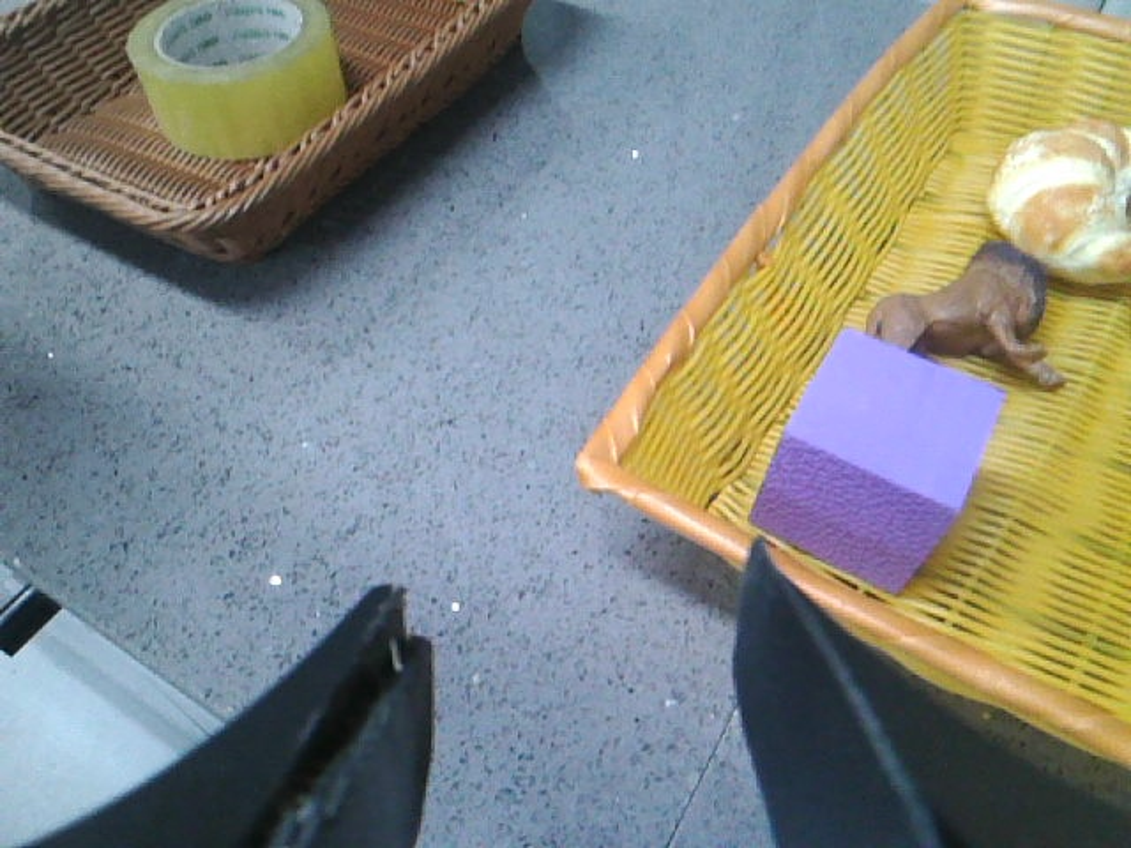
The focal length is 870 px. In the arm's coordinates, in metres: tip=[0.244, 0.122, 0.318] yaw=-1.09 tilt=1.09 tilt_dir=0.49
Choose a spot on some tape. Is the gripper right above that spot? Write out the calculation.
Tape: at (237, 75)
Where the gripper would land: below the image
Error right in the image ≈ -0.178 m
Error up in the image ≈ 0.386 m
Image right, in the arm's axes = (cos(yaw), sin(yaw)) = (cos(-1.09), sin(-1.09)) = (0.462, -0.887)
Image up, in the arm's axes = (-sin(yaw), cos(yaw)) = (0.887, 0.462)
Move = error right × image right + error up × image up = -0.178 × (0.462, -0.887) + 0.386 × (0.887, 0.462) = (0.260, 0.336) m
New position = tip + move = (0.244, 0.122) + (0.260, 0.336) = (0.504, 0.458) m
Distance to move = √(0.260² + 0.336²) = 0.425 m
Lined up (within 0.02 m)? 0.425 ≥ 0.02, so no
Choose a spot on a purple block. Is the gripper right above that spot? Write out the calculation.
Purple block: at (866, 486)
Where the gripper would land: below the image
Error right in the image ≈ 0.093 m
Error up in the image ≈ 0.118 m
Image right, in the arm's axes = (cos(yaw), sin(yaw)) = (cos(-1.09), sin(-1.09)) = (0.462, -0.887)
Image up, in the arm's axes = (-sin(yaw), cos(yaw)) = (0.887, 0.462)
Move = error right × image right + error up × image up = 0.093 × (0.462, -0.887) + 0.118 × (0.887, 0.462) = (0.148, -0.028) m
New position = tip + move = (0.244, 0.122) + (0.148, -0.028) = (0.392, 0.094) m
Distance to move = √(0.148² + (-0.028)²) = 0.151 m
Lined up (within 0.02 m)? 0.151 ≥ 0.02, so no
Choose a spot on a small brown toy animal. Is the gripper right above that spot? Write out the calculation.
Small brown toy animal: at (983, 317)
Where the gripper would land: below the image
Error right in the image ≈ 0.174 m
Error up in the image ≈ 0.228 m
Image right, in the arm's axes = (cos(yaw), sin(yaw)) = (cos(-1.09), sin(-1.09)) = (0.462, -0.887)
Image up, in the arm's axes = (-sin(yaw), cos(yaw)) = (0.887, 0.462)
Move = error right × image right + error up × image up = 0.174 × (0.462, -0.887) + 0.228 × (0.887, 0.462) = (0.283, -0.049) m
New position = tip + move = (0.244, 0.122) + (0.283, -0.049) = (0.527, 0.073) m
Distance to move = √(0.283² + (-0.049)²) = 0.287 m
Lined up (within 0.02 m)? 0.287 ≥ 0.02, so no
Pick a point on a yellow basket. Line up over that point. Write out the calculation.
Yellow basket: at (1015, 617)
Where the gripper would land: below the image
Error right in the image ≈ 0.154 m
Error up in the image ≈ 0.101 m
Image right, in the arm's axes = (cos(yaw), sin(yaw)) = (cos(-1.09), sin(-1.09)) = (0.462, -0.887)
Image up, in the arm's axes = (-sin(yaw), cos(yaw)) = (0.887, 0.462)
Move = error right × image right + error up × image up = 0.154 × (0.462, -0.887) + 0.101 × (0.887, 0.462) = (0.161, -0.090) m
New position = tip + move = (0.244, 0.122) + (0.161, -0.090) = (0.405, 0.032) m
Distance to move = √(0.161² + (-0.090)²) = 0.184 m
Lined up already (within 0.02 m)? 0.184 ≥ 0.02, so no
